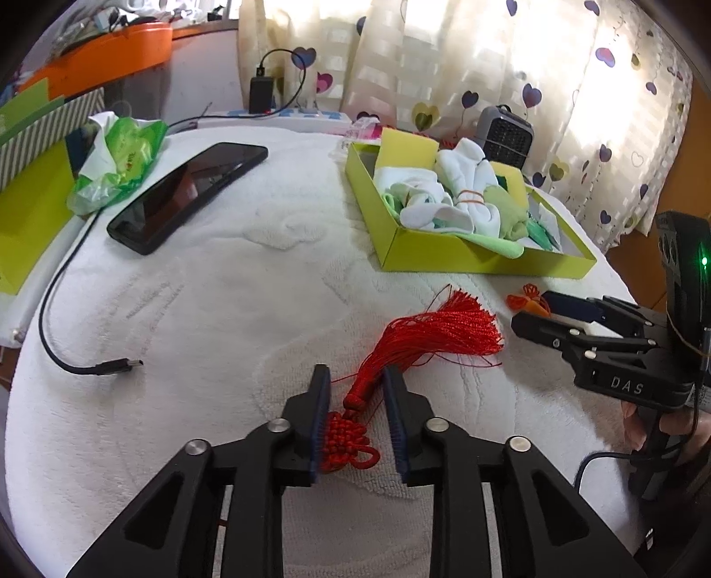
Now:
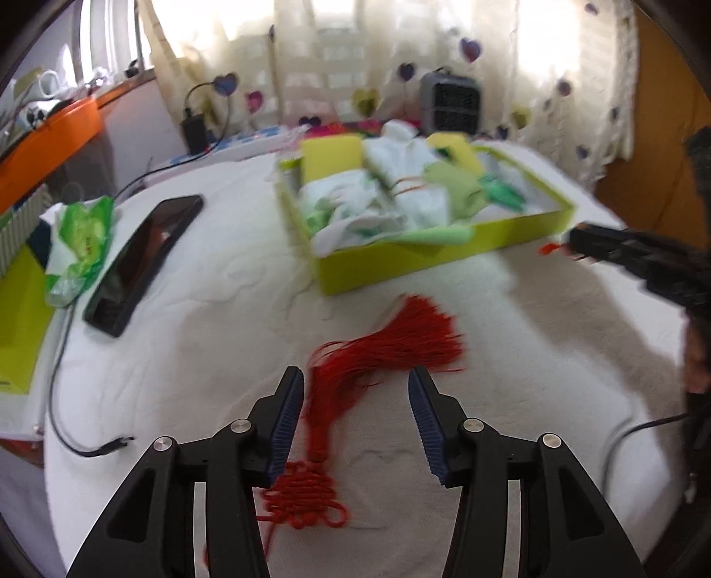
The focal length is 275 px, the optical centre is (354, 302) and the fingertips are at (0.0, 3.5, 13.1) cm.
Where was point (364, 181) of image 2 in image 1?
[435, 181]
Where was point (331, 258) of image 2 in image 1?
[408, 235]
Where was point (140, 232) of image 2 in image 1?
[191, 164]
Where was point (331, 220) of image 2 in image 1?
[413, 202]
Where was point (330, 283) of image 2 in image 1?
[394, 259]
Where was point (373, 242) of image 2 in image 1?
[446, 232]
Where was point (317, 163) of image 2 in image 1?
[394, 153]
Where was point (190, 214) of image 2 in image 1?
[251, 161]
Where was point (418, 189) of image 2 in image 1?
[479, 203]
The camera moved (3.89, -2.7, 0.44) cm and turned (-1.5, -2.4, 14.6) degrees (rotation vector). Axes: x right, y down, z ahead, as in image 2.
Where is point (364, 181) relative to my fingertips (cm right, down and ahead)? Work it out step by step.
Same point in image 1: (435, 181)
Lens distortion: too large to triangulate
Depth by eye ≈ 18.5 cm
Right of the camera ≈ 0.7 cm
Down from the camera ≈ -8.7 cm
From the fingertips = (right, down, depth) - fingertips = (0.7, -8.7, 18.5) - (0.0, 3.5, 13.1) = (0.7, -12.2, 5.4) cm
Is that point where the fingertips would close? no
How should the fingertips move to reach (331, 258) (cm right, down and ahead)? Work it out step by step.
Same point in image 1: (408, 235)
Lens distortion: small
With the camera's turn undone = (408, 235) rotated by (1.5, 2.4, -14.6) degrees = (400, 214)
Parallax in x = 400 - 331 = 69 px
Pixels from centre = 400 - 354 = 46 px
Depth = (focal length × move right - pixels from centre × move ahead) / parallax = (275 × 3.89 - 46 × 0.44) / 69 = (1069.75 - 20.24) / 69 = 1049.51 / 69 = 15.2 cm
Right of the camera = (x - centre x) × depth / focal length = (331 - 354) × 15.2 / 275 = -1.3 cm
Down from the camera = (y - centre y) × depth / focal length = (258 - 302) × 15.2 / 275 = -2.4 cm
From the fingertips = (right, down, depth) - fingertips = (-1.3, -2.4, 15.2) - (0.0, 3.5, 13.1) = (-1.3, -5.9, 2.1) cm
Is that point where the fingertips would close? no
